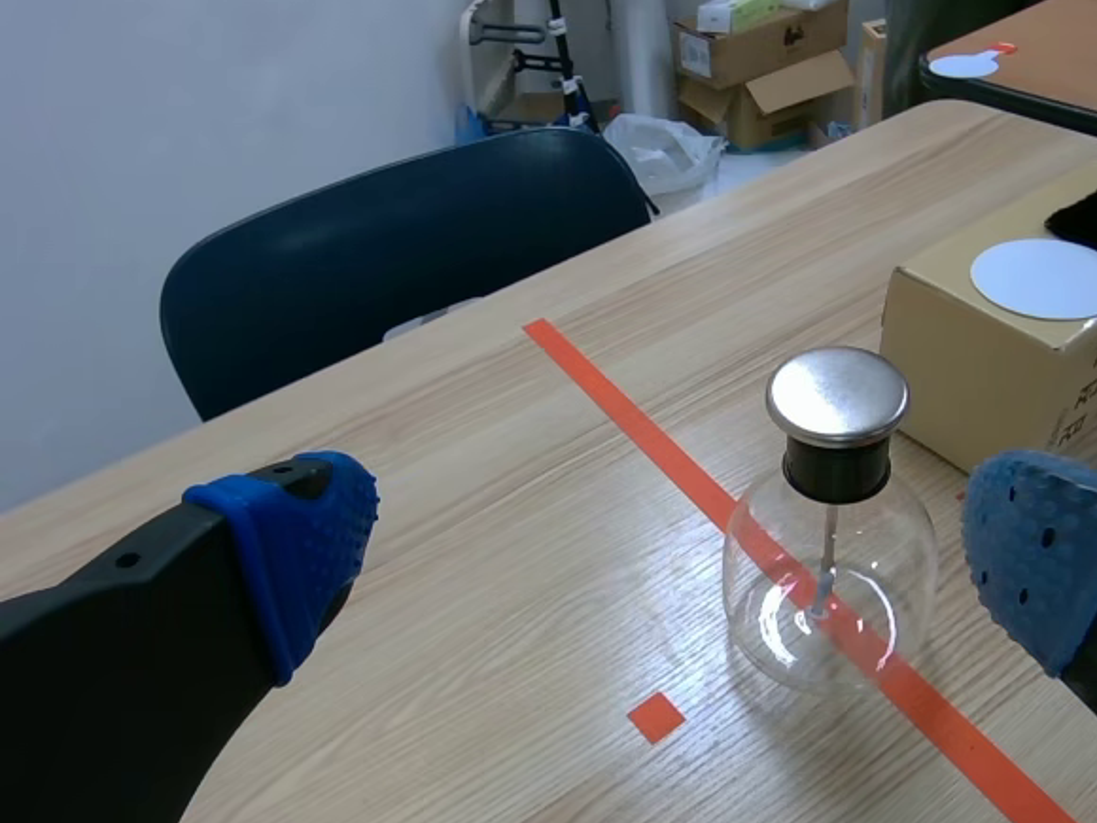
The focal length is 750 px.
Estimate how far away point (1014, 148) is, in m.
0.664
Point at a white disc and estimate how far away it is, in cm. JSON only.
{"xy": [1044, 279], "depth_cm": 36.4}
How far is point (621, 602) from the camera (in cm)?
39.1
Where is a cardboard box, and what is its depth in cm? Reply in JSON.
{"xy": [791, 36], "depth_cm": 209.1}
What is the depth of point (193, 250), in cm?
58.0
